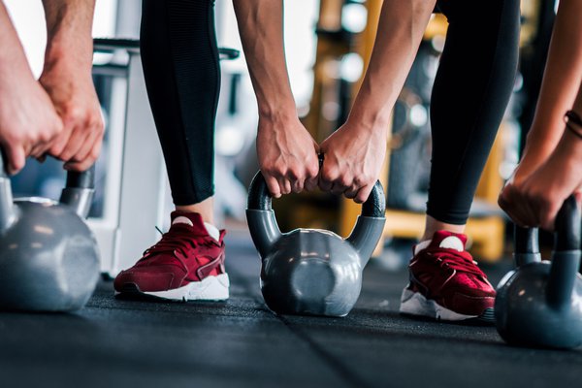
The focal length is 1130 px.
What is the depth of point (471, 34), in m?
1.893
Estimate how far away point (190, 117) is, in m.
1.864
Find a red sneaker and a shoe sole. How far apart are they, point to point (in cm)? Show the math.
Red sneaker: pixel (180, 264), depth ≈ 183.0 cm
Shoe sole: pixel (188, 290), depth ≈ 183.5 cm
Gap in the image plane ≈ 4.4 cm
Depth gap = 183.5 - 183.0 = 0.5 cm
Straight-line distance = √(gap in the image plane² + depth gap²) = √(4.4² + 0.5²) = 4.4 cm
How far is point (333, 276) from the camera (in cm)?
168.8
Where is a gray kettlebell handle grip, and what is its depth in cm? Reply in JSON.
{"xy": [356, 237], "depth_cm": 175.6}
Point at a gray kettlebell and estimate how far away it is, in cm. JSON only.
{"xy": [312, 257], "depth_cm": 168.2}
